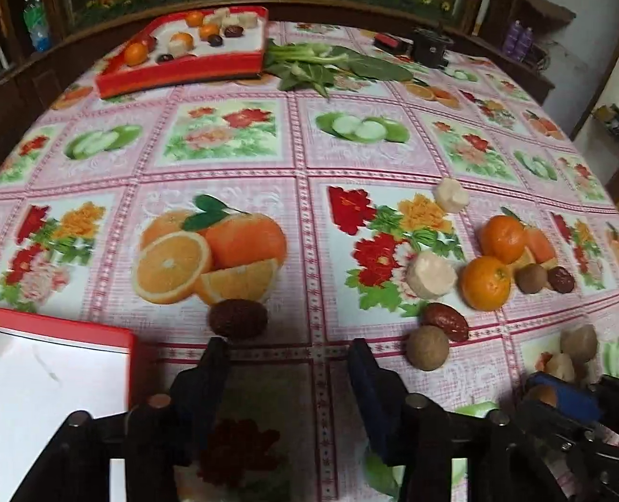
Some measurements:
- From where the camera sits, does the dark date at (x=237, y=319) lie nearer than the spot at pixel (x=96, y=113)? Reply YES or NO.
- YES
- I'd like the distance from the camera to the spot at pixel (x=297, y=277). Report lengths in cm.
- I'd estimate 15.1 centimetres.
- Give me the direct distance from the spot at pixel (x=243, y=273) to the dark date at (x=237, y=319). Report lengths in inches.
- I'd say 1.2 inches.
